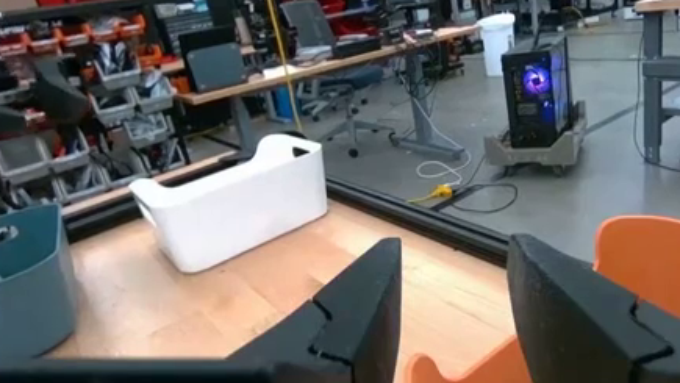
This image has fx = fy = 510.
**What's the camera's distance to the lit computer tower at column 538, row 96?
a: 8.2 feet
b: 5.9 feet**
a

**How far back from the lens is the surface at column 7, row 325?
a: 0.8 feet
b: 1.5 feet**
b

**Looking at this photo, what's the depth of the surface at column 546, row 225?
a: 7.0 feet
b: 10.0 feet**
a

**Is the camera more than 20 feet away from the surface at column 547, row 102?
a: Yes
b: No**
b

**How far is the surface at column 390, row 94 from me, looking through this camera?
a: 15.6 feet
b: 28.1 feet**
a

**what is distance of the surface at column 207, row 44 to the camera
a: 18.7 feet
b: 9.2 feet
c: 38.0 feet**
b

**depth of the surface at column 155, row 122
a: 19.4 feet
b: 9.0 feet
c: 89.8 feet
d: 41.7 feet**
b

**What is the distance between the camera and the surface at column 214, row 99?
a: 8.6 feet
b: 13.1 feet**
a

